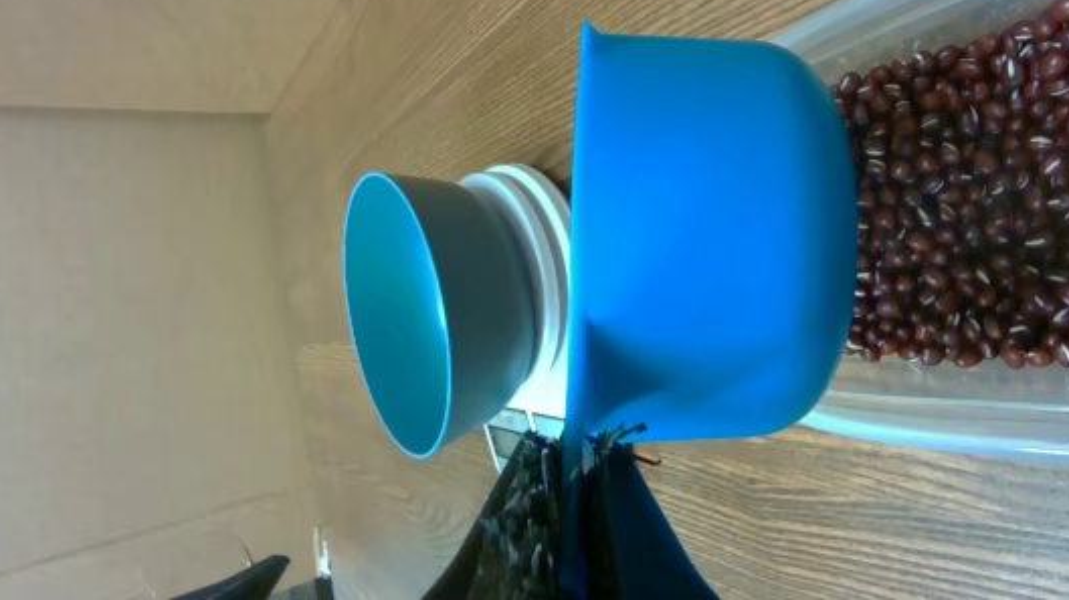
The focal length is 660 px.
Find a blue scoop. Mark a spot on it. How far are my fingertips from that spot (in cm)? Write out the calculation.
Where the fingertips would meet: pixel (587, 474), depth ≈ 9.5 cm
Blue scoop: pixel (712, 172), depth ≈ 9.6 cm
Forward = object depth - fingertip depth = 9.6 - 9.5 = 0.1 cm
Right of the fingertips ≈ 1.8 cm
Down from the fingertips ≈ -4.4 cm
Distance = sqrt(forward^2 + right^2 + down^2) = sqrt(0.1^2 + 1.8^2 + (-4.4)^2) = 4.8 cm
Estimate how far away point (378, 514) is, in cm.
78.9
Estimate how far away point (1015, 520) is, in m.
0.217
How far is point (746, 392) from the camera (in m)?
0.100
